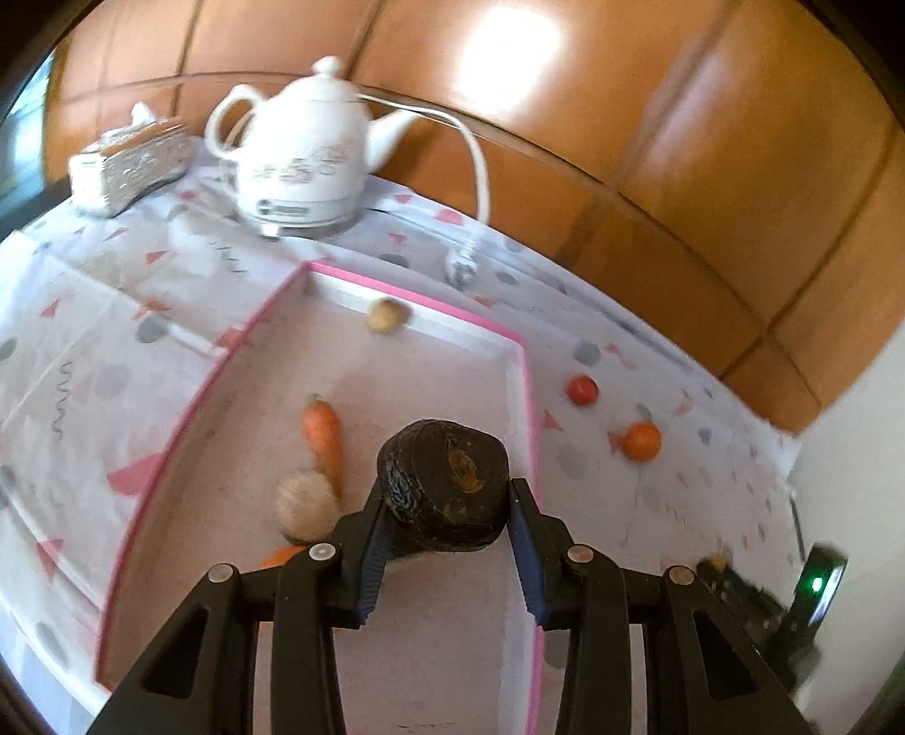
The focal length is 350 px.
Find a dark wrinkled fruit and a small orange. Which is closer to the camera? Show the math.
Dark wrinkled fruit: at (441, 473), depth ≈ 10.3 cm
Small orange: at (642, 437), depth ≈ 27.7 cm
Depths: 10.3 < 27.7
Closer: dark wrinkled fruit
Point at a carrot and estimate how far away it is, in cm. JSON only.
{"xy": [322, 427], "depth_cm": 17.1}
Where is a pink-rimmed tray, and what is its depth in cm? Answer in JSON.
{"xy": [447, 652], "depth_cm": 13.6}
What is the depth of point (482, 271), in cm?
38.9
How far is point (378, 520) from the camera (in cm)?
9.3
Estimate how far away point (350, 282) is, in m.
0.248
